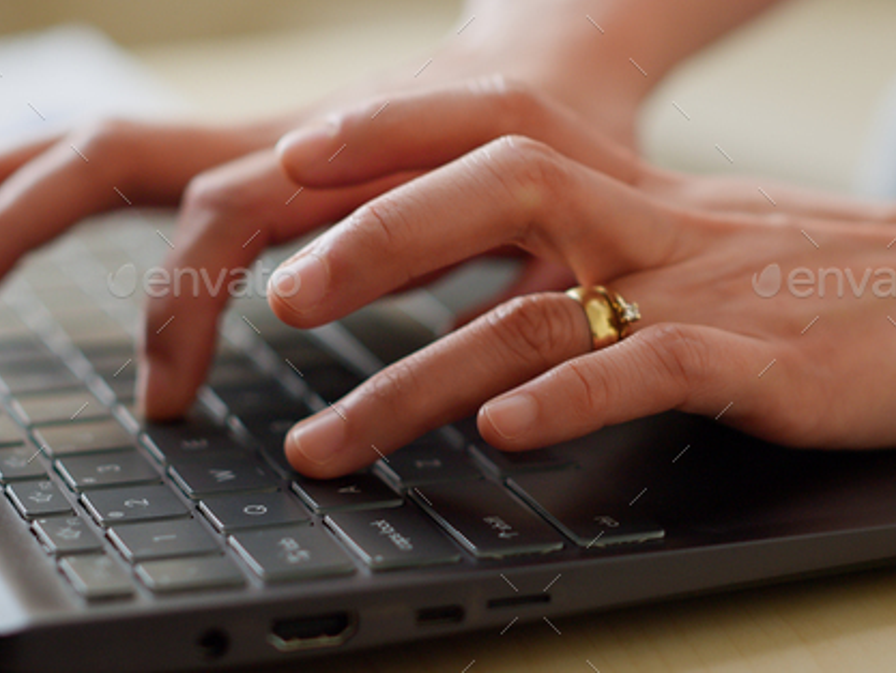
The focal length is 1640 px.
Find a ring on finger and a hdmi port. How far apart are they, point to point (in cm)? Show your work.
Ring on finger: pixel (604, 312), depth ≈ 32.3 cm
Hdmi port: pixel (312, 631), depth ≈ 25.4 cm
Offset across the image ≈ 7.0 cm
Depth offset = 32.3 - 25.4 = 6.9 cm
Total distance = √(offset across the image² + depth offset²) = √(7.0² + 6.9²) = 9.8 cm
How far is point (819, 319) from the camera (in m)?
0.335
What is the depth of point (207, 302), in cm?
33.8
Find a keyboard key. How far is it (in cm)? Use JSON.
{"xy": [585, 508], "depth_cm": 28.2}
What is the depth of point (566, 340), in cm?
31.7
